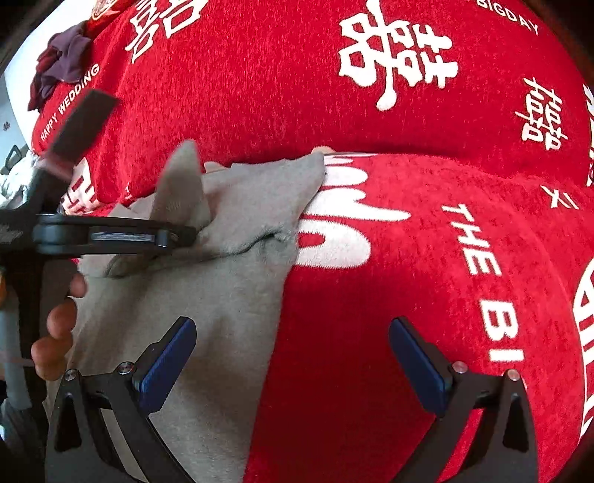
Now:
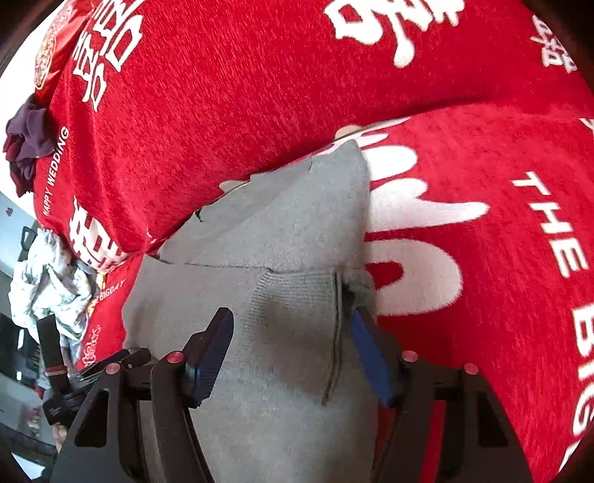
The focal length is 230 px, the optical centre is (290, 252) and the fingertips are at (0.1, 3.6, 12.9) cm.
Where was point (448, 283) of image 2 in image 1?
[359, 254]
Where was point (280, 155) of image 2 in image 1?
[262, 153]
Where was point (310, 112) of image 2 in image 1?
[297, 125]
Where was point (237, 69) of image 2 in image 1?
[256, 74]
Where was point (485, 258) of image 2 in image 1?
[396, 245]
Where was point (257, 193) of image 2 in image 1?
[232, 176]
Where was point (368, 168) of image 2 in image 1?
[325, 176]
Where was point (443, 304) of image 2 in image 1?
[349, 266]
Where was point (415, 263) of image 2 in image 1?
[336, 237]
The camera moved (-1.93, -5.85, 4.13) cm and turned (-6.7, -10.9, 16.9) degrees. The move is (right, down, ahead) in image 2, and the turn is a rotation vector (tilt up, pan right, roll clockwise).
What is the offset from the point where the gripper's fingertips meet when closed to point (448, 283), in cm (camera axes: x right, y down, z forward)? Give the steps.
Same point in image 1: (359, 254)
Lens distortion: too large to triangulate
Depth by eye ≈ 12.0 cm
Right of the camera ≈ 10.1 cm
Down from the camera ≈ 2.0 cm
From the fingertips = (right, down, depth) − fingertips = (10.1, 2.0, 12.0) − (0.1, 3.6, 12.9) = (10.0, -1.6, -0.9) cm
Between the fingers? no
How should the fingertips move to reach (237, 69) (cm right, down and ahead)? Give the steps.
Same point in image 1: (256, 74)
Lens distortion: too large to triangulate
Depth by eye ≈ 19.9 cm
Right of the camera ≈ -6.1 cm
Down from the camera ≈ -21.3 cm
From the fingertips = (right, down, depth) − fingertips = (-6.1, -21.3, 19.9) − (0.1, 3.6, 12.9) = (-6.2, -24.9, 7.0) cm
Between the fingers? no
